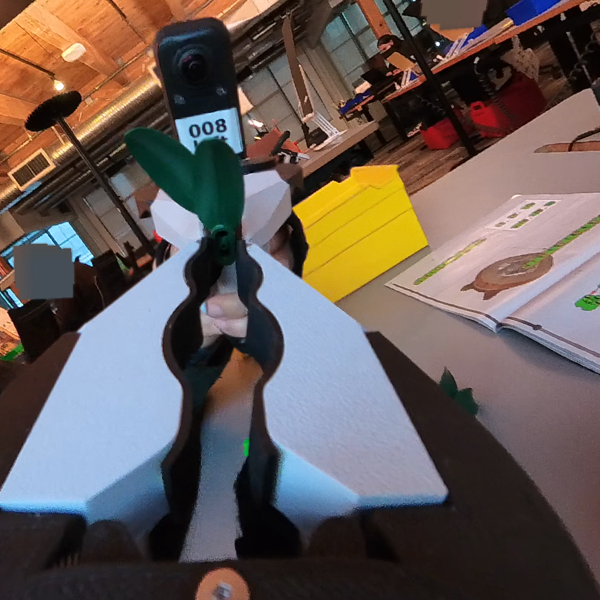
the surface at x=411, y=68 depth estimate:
4402 millimeters
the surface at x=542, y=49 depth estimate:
4404 millimeters
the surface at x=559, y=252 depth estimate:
386 millimeters
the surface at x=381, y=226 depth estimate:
543 millimeters
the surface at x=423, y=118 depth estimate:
4676 millimeters
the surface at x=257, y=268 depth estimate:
117 millimeters
